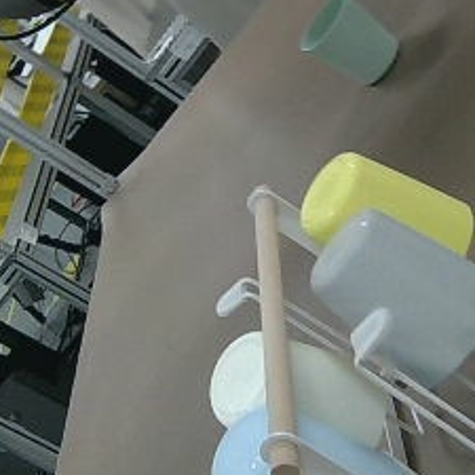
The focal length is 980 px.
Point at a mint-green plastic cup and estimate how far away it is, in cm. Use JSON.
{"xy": [343, 36], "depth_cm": 101.1}
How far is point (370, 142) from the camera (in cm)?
97.9
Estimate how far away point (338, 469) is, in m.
0.448
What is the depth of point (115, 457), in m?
1.093
